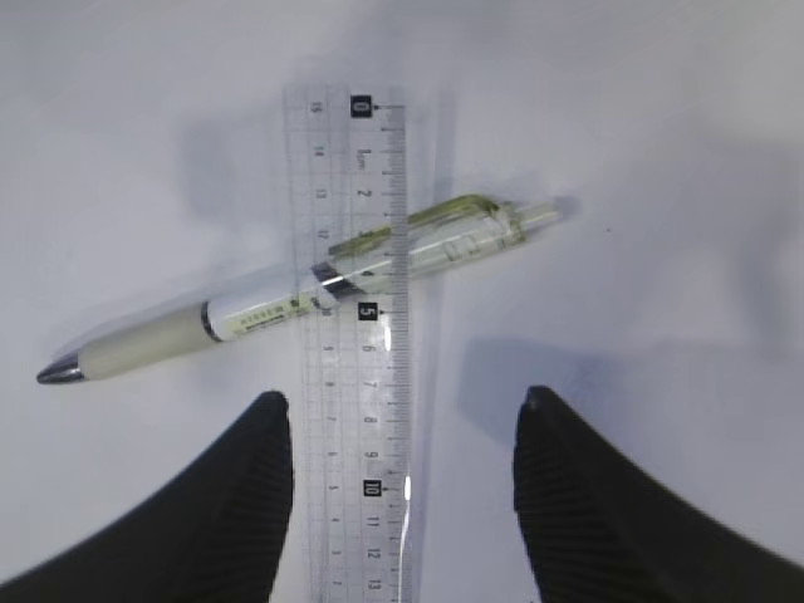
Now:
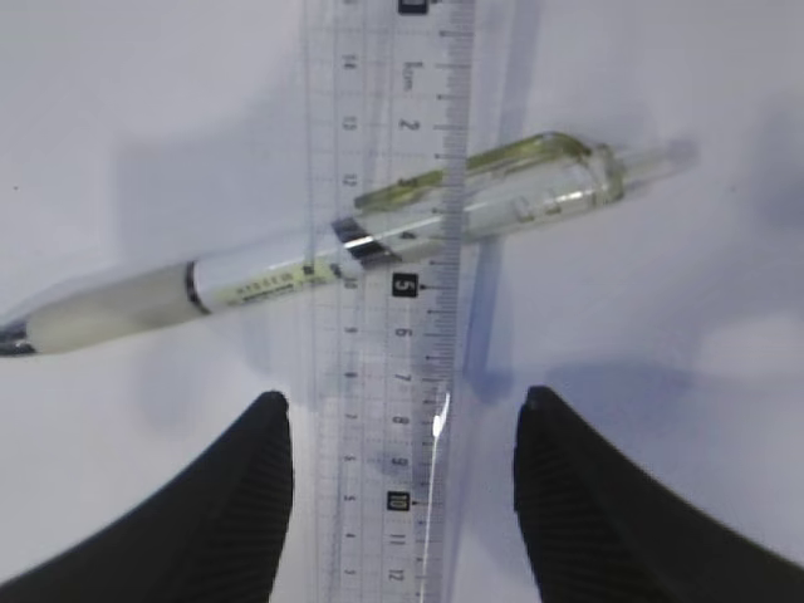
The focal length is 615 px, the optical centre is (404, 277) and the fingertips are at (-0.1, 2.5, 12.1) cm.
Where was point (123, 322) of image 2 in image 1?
[154, 351]
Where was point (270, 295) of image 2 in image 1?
[267, 324]
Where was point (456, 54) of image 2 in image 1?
[394, 143]
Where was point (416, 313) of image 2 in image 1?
[377, 333]
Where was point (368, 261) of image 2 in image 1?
[339, 295]
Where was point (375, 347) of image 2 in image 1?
[348, 361]
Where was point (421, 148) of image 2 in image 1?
[374, 209]
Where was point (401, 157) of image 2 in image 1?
[360, 216]
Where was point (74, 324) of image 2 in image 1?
[116, 354]
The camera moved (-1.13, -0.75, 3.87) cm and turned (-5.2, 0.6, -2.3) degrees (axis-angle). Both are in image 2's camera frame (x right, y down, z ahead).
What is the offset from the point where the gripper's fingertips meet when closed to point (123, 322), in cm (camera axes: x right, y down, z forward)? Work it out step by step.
In image 1: (154, 351)
Lens distortion: small
Corrected for the turn = (154, 351) rotated by (5.2, -0.6, 2.3) degrees = (146, 285)
Shift in y = 285 - 322 = -37 px
Pixels from centre = 285 - 277 = 8 px
Depth = (focal length * move down - pixels from centre * move ahead) / shift = (615 * (-0.75) - 8 * 3.87) / (-37) = (-461.25 - 30.96) / (-37) = -492.21 / (-37) = 13.3 cm
Right of the camera = (x - centre x) * depth / focal length = (123 - 404) * 13.3 / 615 = -6.1 cm
Down from the camera = (y - centre y) * depth / focal length = (322 - 277) * 13.3 / 615 = 1.0 cm
Offset = (right, down, depth) - fingertips = (-6.1, 1.0, 13.3) - (-0.1, 2.5, 12.1) = (-6.0, -1.5, 1.2) cm
If I closed now, would that point be between the fingertips? no
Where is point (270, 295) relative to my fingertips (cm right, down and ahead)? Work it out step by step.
In image 1: (267, 324)
Lens distortion: small
Corrected for the turn = (267, 324) rotated by (5.2, -0.6, 2.3) degrees = (260, 262)
Shift in y = 262 - 295 = -33 px
Pixels from centre = 262 - 277 = -15 px
Depth = (focal length * move down - pixels from centre * move ahead) / shift = (615 * (-0.75) - (-15) * 3.87) / (-33) = (-461.25 - (-58.05)) / (-33) = -403.2 / (-33) = 12.2 cm
Right of the camera = (x - centre x) * depth / focal length = (270 - 404) * 12.2 / 615 = -2.7 cm
Down from the camera = (y - centre y) * depth / focal length = (295 - 277) * 12.2 / 615 = 0.4 cm
Offset = (right, down, depth) - fingertips = (-2.7, 0.4, 12.2) - (-0.1, 2.5, 12.1) = (-2.6, -2.1, 0.1) cm
If I closed now, would that point be between the fingertips? no
